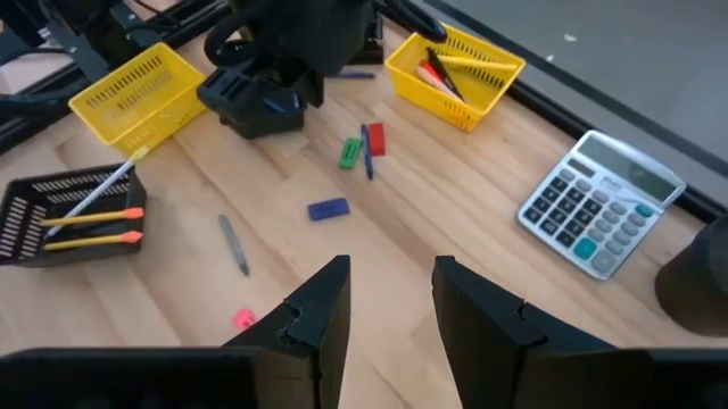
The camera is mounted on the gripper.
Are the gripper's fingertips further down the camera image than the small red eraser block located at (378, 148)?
Yes.
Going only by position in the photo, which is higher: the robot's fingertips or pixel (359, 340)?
The robot's fingertips.
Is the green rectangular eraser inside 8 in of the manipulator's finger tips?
No.
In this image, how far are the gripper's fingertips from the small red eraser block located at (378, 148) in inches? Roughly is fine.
16 in.
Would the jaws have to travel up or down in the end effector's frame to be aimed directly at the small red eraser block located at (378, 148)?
Down.
